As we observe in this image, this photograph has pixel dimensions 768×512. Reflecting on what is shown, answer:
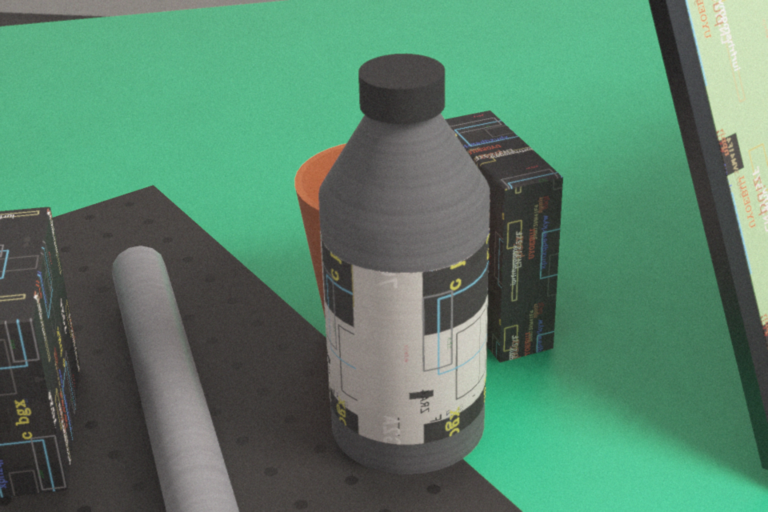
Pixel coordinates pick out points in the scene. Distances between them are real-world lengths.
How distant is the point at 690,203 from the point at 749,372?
0.694 ft

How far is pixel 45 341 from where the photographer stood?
47.3 cm

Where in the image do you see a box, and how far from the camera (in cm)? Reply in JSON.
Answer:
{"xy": [517, 235], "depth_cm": 52.7}

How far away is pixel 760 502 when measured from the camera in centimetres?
48.3

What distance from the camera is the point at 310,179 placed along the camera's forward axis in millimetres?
554

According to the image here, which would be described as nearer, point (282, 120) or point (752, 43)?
point (752, 43)

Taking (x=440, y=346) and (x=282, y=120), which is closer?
(x=440, y=346)

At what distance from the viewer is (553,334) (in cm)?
56.2

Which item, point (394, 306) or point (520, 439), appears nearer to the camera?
point (394, 306)

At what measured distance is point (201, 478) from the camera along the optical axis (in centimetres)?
46.1

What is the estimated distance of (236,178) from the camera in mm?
708

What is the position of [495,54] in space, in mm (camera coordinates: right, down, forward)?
(74, -133, 845)

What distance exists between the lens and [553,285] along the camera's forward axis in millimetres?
548

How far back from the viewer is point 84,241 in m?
0.651

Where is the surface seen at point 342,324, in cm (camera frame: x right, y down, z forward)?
(-1.5, 2.5, 47.2)

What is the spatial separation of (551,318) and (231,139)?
0.268 m

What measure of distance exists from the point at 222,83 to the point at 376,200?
398 millimetres

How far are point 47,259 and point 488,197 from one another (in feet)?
0.571
